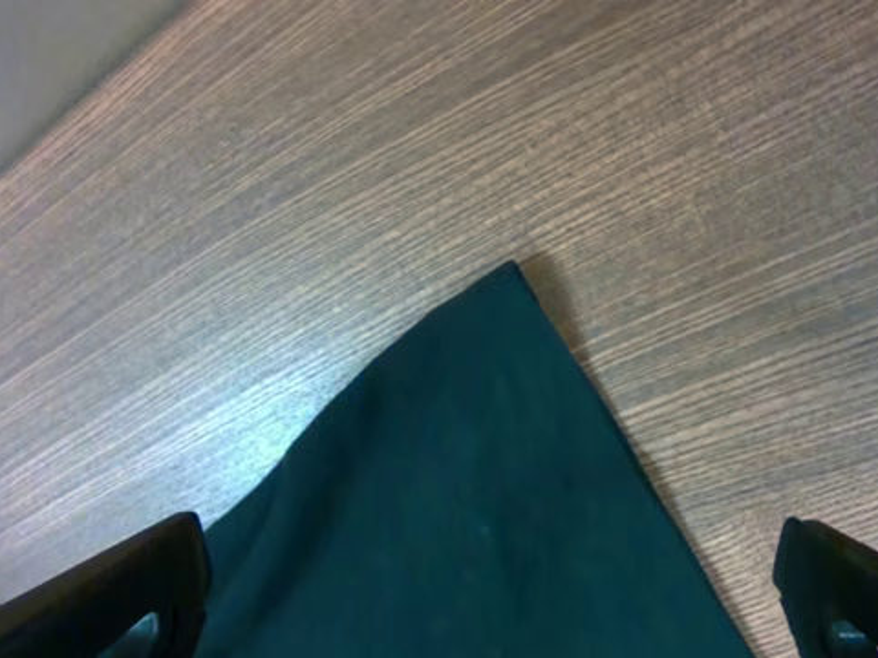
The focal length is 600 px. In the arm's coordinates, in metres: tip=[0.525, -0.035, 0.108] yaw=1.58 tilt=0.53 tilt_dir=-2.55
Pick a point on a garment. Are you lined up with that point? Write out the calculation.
Garment: pixel (450, 530)
Where the gripper would land: (607, 430)
Offset right in the picture ≈ -0.058 m
Offset up in the picture ≈ -0.041 m
Picture right, in the arm's axes = (cos(yaw), sin(yaw)) = (cos(1.58), sin(1.58)) = (-0.009, 1.000)
Picture up, in the arm's axes = (-sin(yaw), cos(yaw)) = (-1.000, -0.009)
Move = offset right * picture right + offset up * picture up = -0.058 * (-0.009, 1.000) + (-0.041) * (-1.000, -0.009) = (0.042, -0.058) m
New position = tip + move = (0.525, -0.035) + (0.042, -0.058) = (0.567, -0.093) m
Length of the move = sqrt(0.042^2 + (-0.058)^2) = 0.072 m
Lined up (within 0.02 m)? 0.072 >= 0.02, so no
